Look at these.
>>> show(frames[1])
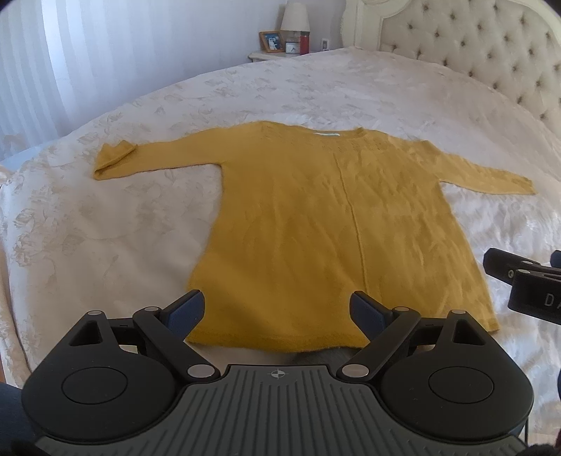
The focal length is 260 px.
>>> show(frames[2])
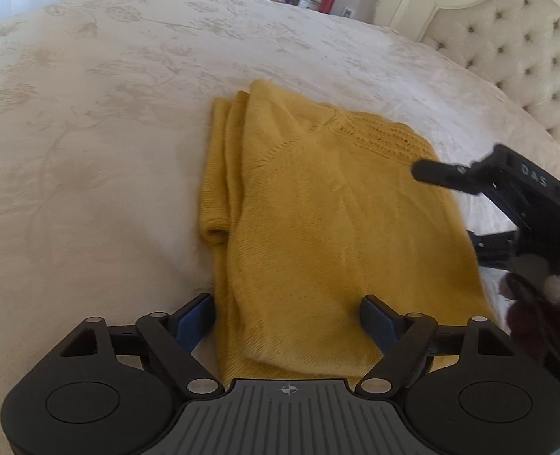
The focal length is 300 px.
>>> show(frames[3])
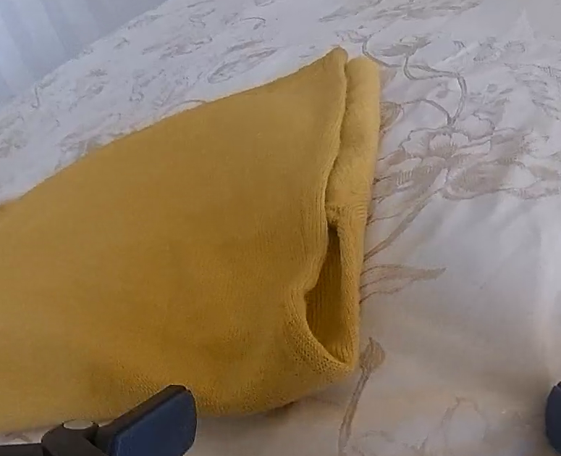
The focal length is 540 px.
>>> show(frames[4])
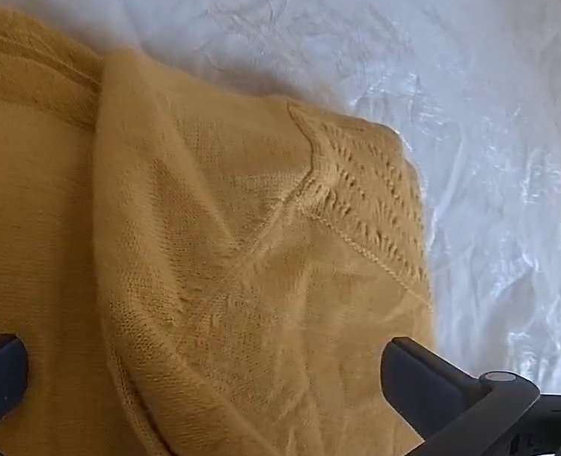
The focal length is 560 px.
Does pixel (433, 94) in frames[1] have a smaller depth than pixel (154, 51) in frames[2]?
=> no
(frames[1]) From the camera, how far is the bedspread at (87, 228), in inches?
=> approx. 13.5 in
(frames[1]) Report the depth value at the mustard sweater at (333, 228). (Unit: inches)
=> approx. 13.6 in
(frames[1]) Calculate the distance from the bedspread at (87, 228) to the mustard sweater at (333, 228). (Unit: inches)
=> approx. 15.1 in
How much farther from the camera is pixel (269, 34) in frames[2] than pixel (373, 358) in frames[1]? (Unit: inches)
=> 14.1 in
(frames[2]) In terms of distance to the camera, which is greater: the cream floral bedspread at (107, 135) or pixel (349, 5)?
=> pixel (349, 5)
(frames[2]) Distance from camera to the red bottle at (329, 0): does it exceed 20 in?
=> yes
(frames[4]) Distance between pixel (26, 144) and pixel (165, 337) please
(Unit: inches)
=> approx. 2.9 in
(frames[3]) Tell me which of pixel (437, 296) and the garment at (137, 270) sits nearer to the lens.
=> pixel (437, 296)
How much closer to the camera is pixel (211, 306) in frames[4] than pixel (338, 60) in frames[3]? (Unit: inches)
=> 6.3 in
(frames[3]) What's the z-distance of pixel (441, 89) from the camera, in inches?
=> approx. 10.2 in
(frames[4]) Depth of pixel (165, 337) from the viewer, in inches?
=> approx. 5.1 in
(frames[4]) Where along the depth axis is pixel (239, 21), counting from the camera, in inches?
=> approx. 9.8 in
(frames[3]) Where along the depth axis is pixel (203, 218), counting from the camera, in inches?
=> approx. 9.8 in
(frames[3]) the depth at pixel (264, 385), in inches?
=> approx. 5.7 in
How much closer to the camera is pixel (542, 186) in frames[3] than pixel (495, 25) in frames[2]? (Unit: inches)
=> 22.9 in
